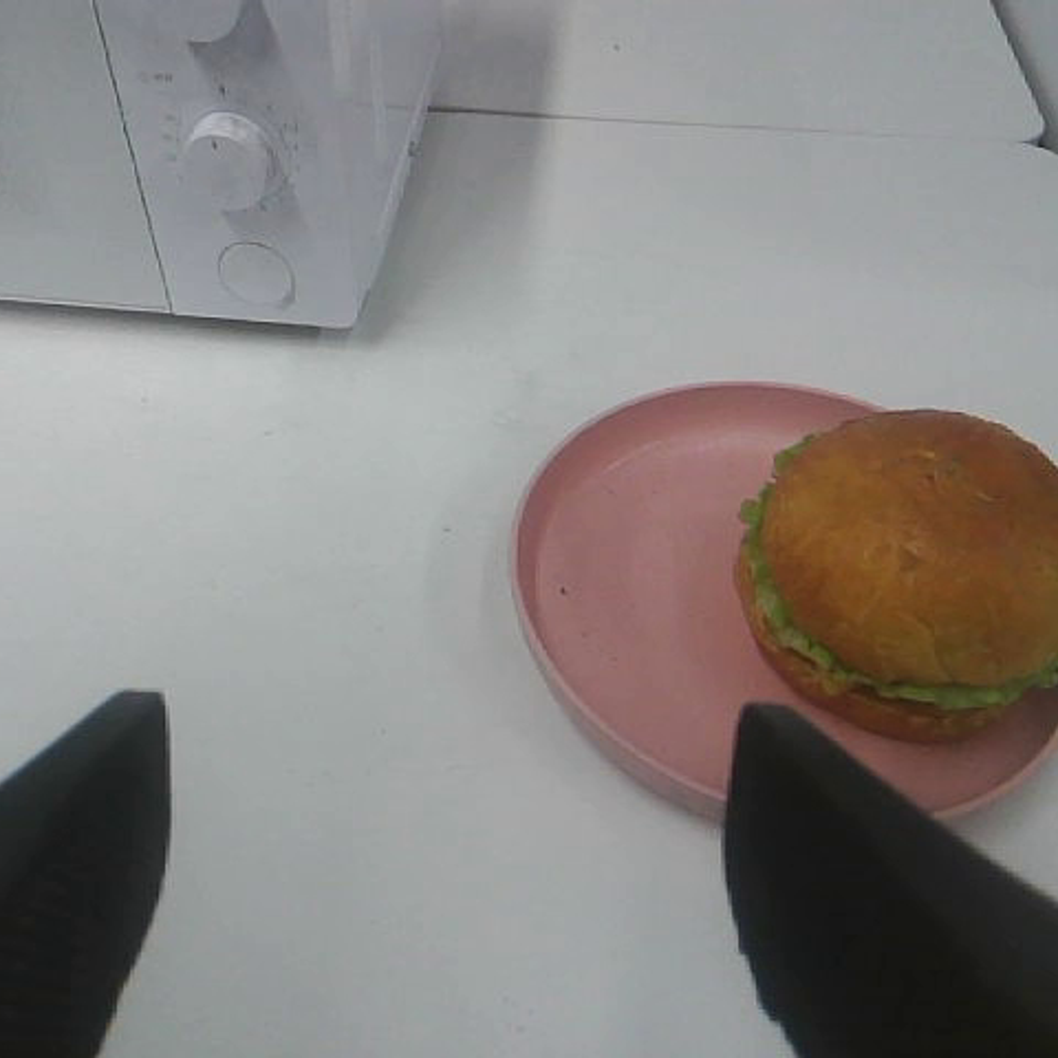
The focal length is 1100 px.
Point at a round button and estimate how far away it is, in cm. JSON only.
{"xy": [254, 274], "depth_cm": 51.6}
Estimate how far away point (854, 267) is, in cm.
57.9
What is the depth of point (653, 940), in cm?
34.6
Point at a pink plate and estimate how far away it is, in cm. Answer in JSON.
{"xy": [627, 534], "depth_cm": 45.5}
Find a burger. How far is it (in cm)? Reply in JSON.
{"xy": [915, 556], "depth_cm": 33.5}
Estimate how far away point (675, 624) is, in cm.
42.5
